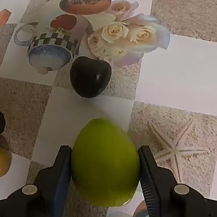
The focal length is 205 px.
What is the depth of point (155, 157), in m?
0.130
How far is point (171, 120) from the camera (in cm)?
13.5
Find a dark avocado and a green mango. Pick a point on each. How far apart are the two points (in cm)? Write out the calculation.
Dark avocado: at (90, 77), depth ≈ 13.4 cm
Green mango: at (105, 163), depth ≈ 10.0 cm
Offset across the image ≈ 4.8 cm
Depth offset = 13.4 − 10.0 = 3.4 cm
Total distance = √(offset across the image² + depth offset²) = √(4.8² + 3.4²) = 5.9 cm
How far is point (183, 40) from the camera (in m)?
0.151
